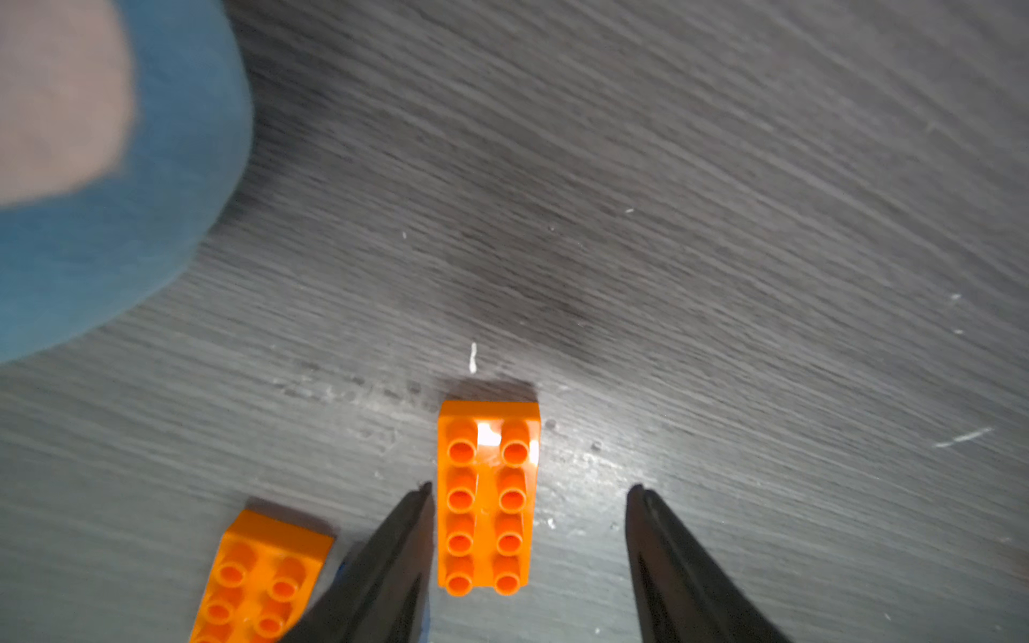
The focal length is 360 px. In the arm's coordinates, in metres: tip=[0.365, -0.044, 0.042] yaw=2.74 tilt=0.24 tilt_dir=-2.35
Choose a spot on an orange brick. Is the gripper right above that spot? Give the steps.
Orange brick: at (487, 458)
Where the gripper would land: (519, 473)
Offset right in the image ~ -0.009 m
Offset up in the image ~ 0.004 m
Image right, in the arm's axes = (cos(yaw), sin(yaw)) = (cos(2.74), sin(2.74)) = (-0.920, 0.391)
Image up, in the arm's axes = (-sin(yaw), cos(yaw)) = (-0.391, -0.920)
Move = offset right * image right + offset up * image up = -0.009 * (-0.920, 0.391) + 0.004 * (-0.391, -0.920) = (0.007, -0.007) m
Target = tip + move = (0.365, -0.044) + (0.007, -0.007) = (0.372, -0.051) m
Length of the move = sqrt(0.007**2 + (-0.007)**2) = 0.010 m
Lined up (within 0.02 m)? 0.010 < 0.02, so yes
